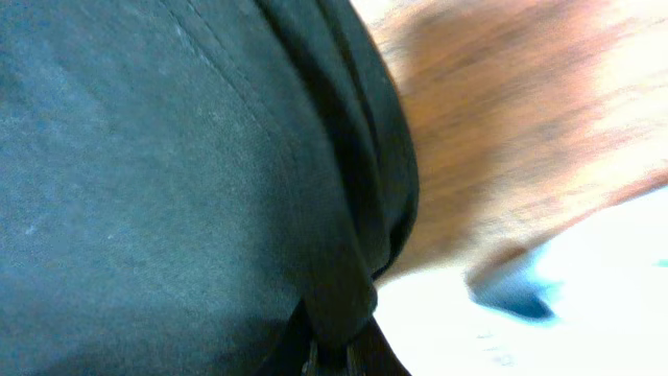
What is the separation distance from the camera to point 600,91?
0.07 metres

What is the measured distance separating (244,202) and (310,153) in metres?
0.02

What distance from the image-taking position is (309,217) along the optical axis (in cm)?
8.5

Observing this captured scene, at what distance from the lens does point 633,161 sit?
0.243 ft

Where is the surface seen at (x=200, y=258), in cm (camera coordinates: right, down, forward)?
(-3.7, 2.0, 9.6)

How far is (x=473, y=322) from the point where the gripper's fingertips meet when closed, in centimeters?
4.2

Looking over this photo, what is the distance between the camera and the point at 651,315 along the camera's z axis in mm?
84

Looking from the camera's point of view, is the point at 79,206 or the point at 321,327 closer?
the point at 321,327

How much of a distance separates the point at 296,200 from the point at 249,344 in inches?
2.00

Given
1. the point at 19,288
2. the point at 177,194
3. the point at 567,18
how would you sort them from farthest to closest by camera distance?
the point at 19,288 > the point at 177,194 > the point at 567,18

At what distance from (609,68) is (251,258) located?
93 millimetres

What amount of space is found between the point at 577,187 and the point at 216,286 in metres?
0.10

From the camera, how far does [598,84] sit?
0.230ft

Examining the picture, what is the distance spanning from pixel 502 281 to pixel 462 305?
14mm

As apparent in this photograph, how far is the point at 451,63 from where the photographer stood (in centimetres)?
7.4

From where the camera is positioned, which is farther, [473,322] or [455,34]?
[473,322]

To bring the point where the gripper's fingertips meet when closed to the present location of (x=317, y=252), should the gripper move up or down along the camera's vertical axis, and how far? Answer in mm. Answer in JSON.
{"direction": "up", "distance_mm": 18}

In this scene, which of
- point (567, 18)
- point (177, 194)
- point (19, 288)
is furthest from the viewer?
point (19, 288)

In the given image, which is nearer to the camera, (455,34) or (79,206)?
(455,34)

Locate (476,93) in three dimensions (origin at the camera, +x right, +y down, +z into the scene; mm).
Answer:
(32, -21, 75)

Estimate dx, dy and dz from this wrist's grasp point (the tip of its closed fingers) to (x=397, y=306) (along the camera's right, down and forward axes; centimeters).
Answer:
(2.0, 0.1, 0.6)

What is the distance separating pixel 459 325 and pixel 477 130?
58 millimetres

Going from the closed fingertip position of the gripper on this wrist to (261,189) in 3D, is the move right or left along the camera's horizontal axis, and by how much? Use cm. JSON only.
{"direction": "left", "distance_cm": 1.7}

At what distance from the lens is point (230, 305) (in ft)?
0.33

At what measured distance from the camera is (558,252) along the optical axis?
0.08 m

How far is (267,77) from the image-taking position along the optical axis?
0.07 metres

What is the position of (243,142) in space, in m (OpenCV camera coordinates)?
(-0.021, -0.011, 0.083)
